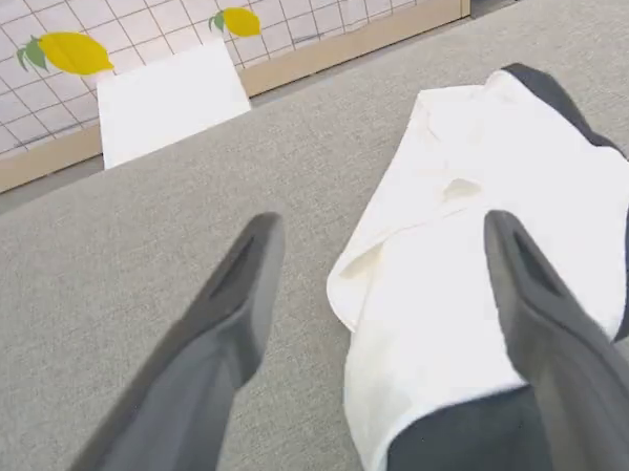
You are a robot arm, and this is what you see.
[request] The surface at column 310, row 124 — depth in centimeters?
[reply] 40.6 cm
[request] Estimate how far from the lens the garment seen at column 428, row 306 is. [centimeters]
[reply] 21.7 cm
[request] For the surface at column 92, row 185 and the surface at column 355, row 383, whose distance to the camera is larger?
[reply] The surface at column 92, row 185
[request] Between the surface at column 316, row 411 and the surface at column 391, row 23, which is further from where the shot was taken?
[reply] The surface at column 391, row 23
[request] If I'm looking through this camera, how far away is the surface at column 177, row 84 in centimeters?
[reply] 84.5 cm
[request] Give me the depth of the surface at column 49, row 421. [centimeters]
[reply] 31.6 cm
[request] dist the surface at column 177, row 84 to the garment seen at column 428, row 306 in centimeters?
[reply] 73.8 cm
